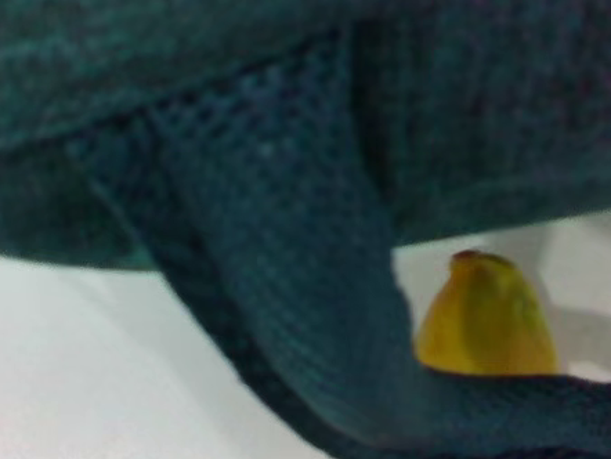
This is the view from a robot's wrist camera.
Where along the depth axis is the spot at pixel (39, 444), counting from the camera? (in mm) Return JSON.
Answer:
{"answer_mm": 206}
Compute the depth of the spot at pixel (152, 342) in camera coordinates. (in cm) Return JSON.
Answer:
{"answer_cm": 20.8}
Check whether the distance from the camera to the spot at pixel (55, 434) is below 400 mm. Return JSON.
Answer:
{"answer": true}
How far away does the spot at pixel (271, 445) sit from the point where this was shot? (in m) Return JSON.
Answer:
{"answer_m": 0.204}
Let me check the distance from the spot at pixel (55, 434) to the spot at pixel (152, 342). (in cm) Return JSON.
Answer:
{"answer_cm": 3.3}
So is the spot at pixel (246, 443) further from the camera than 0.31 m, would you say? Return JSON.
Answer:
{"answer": false}
